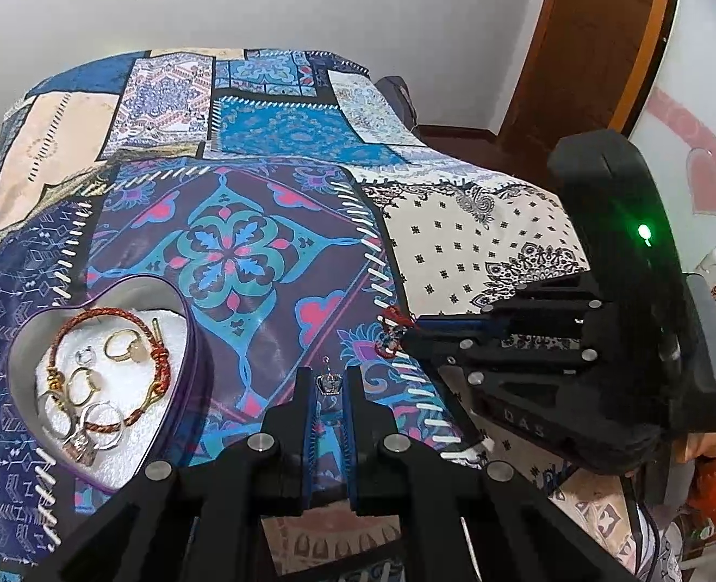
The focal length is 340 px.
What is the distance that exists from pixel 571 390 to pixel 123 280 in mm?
190

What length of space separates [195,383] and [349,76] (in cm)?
67.4

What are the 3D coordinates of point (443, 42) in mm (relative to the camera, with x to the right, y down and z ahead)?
(463, -1247, 1306)

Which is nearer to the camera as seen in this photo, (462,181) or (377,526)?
(377,526)

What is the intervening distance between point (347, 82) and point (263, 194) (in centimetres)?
50.9

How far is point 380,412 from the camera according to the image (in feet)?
0.296

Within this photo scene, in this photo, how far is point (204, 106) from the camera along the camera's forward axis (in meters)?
0.426

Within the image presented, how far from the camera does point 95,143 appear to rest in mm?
336

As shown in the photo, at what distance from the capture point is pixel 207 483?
0.191 ft

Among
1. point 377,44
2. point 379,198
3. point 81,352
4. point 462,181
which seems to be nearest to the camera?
point 81,352

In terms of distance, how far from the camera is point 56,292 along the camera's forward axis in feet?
0.447

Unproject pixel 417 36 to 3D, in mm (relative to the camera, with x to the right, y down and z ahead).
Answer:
(314, -1209, 1240)

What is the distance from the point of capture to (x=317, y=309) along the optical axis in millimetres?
181

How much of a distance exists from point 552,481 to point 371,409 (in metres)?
0.141

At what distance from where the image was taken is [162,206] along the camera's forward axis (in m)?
0.187

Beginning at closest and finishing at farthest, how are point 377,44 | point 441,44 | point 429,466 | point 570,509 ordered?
1. point 429,466
2. point 570,509
3. point 377,44
4. point 441,44

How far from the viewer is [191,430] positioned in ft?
0.386

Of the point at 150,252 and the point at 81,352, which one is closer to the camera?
the point at 81,352

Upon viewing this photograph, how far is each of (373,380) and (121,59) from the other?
719 millimetres

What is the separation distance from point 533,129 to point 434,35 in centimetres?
78.7

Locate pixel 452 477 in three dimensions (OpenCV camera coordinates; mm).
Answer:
(21, 41, 63)

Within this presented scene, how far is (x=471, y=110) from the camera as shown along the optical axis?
174.6cm
